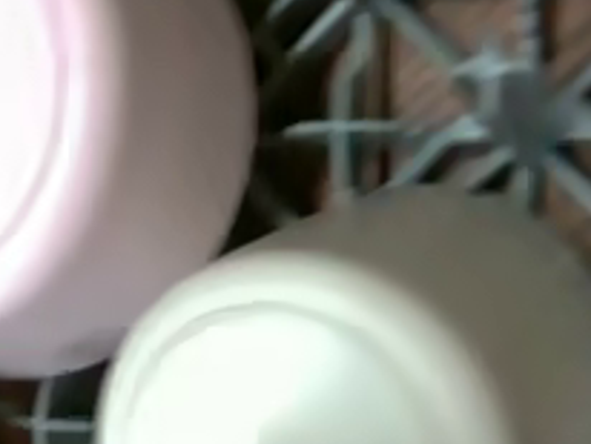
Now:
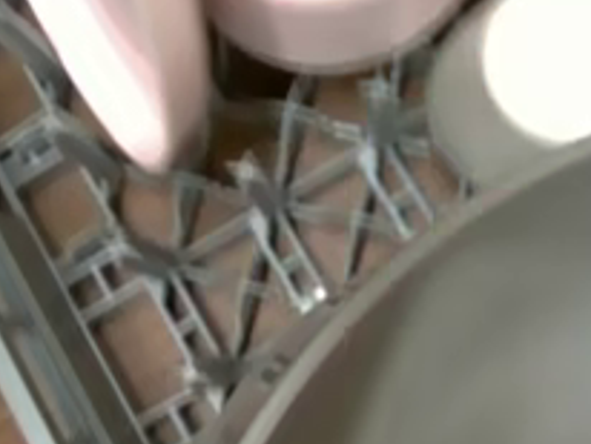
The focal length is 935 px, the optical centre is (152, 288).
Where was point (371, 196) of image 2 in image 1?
out of view
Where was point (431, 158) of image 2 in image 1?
out of view
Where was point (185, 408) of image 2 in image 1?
out of view
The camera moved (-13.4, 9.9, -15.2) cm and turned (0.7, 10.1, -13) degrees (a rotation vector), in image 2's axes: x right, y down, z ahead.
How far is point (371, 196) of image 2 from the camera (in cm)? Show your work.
Same point in image 1: out of view, so can't triangulate
Depth by eye ≈ 39.3 cm
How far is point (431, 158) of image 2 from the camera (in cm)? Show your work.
Same point in image 1: out of view, so can't triangulate
Depth by eye ≈ 39.1 cm
